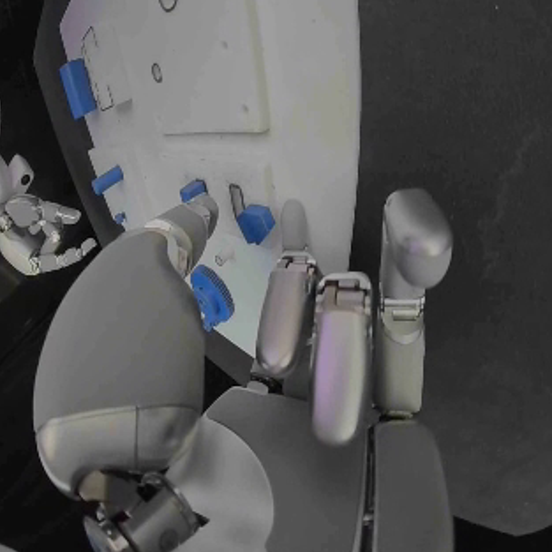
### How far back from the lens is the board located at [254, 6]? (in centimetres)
8.6

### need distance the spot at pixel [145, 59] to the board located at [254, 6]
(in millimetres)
100

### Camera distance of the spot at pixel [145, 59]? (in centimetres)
13.0

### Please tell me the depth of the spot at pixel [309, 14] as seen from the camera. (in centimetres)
8.1

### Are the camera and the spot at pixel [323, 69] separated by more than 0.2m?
no

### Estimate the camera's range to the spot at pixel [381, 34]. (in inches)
3.0

